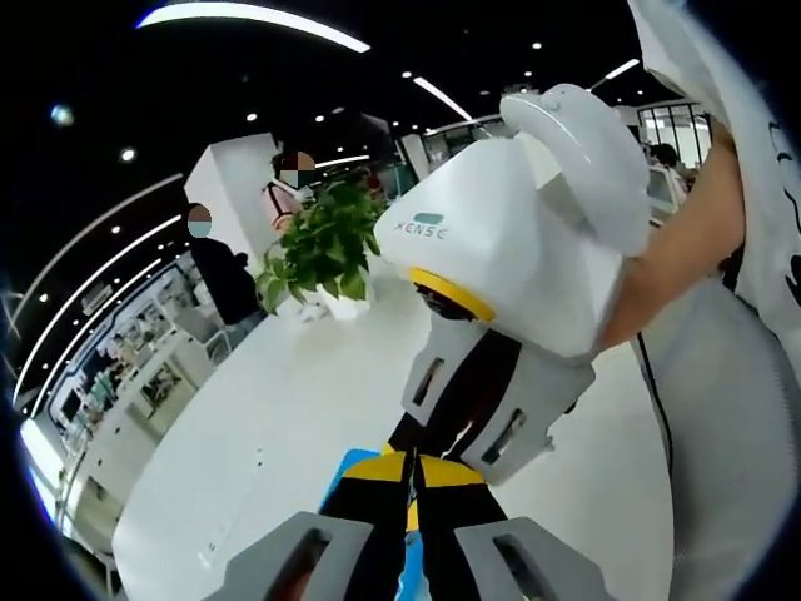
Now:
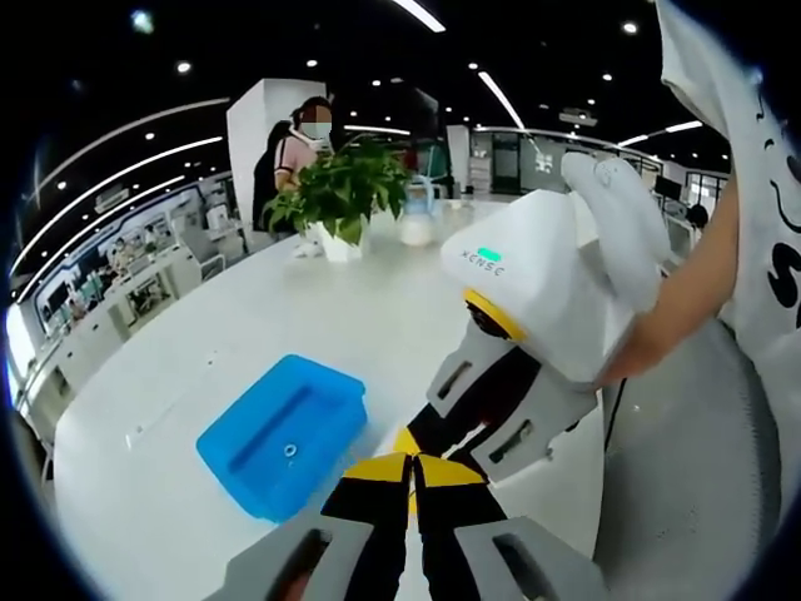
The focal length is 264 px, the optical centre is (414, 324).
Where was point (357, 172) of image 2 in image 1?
[342, 225]
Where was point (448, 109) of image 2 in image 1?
[395, 123]
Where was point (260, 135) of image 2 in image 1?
[224, 203]
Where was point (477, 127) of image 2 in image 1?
[427, 131]
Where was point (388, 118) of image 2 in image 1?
[340, 149]
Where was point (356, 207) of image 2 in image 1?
[349, 259]
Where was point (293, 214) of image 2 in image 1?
[289, 285]
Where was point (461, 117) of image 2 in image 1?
[409, 127]
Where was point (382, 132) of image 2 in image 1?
[338, 163]
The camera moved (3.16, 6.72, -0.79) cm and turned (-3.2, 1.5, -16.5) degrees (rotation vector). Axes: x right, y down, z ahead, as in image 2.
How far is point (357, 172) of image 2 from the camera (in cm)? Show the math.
Same point in image 1: (342, 225)
Lens distortion: too large to triangulate
Depth ≈ 53.3 cm
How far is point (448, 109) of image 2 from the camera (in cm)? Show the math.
Same point in image 1: (395, 123)
Lens distortion: too large to triangulate
Depth ≈ 417.3 cm
